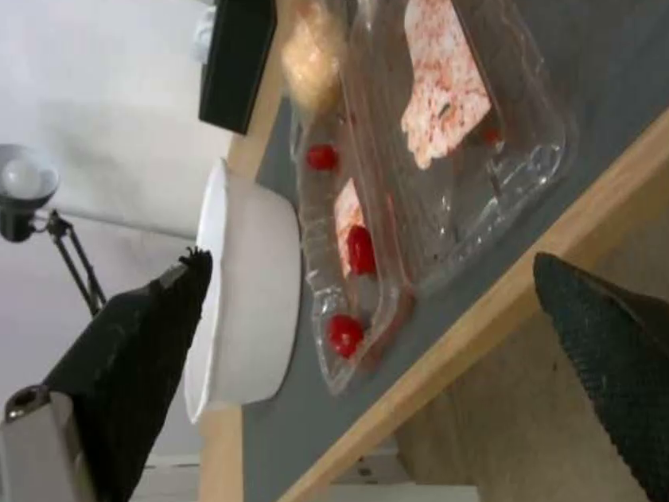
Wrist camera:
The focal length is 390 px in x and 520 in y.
Question: What's the camera's distance to the tray seen at (436,176)? Use a full sentence.
Answer: The camera sees the tray seen at (436,176) at a depth of 9.4 inches.

Question: The spot at pixel (410,290) from the spot at pixel (495,256), distance? Use a full sentence.
Answer: The spot at pixel (410,290) and the spot at pixel (495,256) are 2.3 inches apart.

Question: Give me the range from the camera to the spot at pixel (600,341). Use a full sentence.
Answer: In camera coordinates, the spot at pixel (600,341) has a depth of 3.5 inches.

